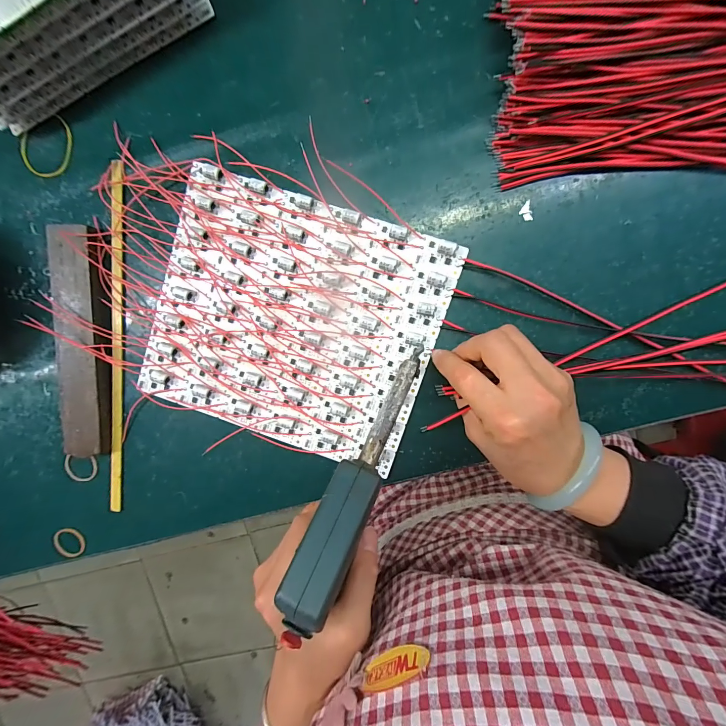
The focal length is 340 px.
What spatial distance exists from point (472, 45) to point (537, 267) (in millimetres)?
176

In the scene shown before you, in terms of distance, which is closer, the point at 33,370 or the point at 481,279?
the point at 481,279

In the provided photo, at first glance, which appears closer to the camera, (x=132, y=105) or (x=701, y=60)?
(x=701, y=60)

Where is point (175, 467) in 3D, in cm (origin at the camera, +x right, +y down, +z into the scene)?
(-17.7, 9.9, 32.2)

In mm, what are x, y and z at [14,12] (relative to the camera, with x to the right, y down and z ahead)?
(-229, -230, 223)

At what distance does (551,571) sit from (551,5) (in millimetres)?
371

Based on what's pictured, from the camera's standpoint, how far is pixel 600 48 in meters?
0.229

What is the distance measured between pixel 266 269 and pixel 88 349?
6.80 inches

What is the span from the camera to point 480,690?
6.06 inches

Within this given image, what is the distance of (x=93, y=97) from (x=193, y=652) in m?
1.606

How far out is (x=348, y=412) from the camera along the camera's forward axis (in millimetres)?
295

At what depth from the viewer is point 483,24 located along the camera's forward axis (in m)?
0.259

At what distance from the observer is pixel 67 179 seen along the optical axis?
0.988ft

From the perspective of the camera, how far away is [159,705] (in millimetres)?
1180

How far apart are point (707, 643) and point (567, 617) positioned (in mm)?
53

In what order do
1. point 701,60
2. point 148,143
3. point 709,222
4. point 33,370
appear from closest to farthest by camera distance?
point 701,60, point 709,222, point 148,143, point 33,370

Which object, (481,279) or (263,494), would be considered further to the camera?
(263,494)

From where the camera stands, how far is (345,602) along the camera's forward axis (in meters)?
0.212

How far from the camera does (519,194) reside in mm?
269

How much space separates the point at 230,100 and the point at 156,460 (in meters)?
0.324

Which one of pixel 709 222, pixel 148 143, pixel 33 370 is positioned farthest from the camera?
pixel 33 370

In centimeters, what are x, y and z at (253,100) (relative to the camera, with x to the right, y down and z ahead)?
(-9.1, -21.6, 28.1)

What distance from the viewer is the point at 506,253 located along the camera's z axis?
0.892 ft
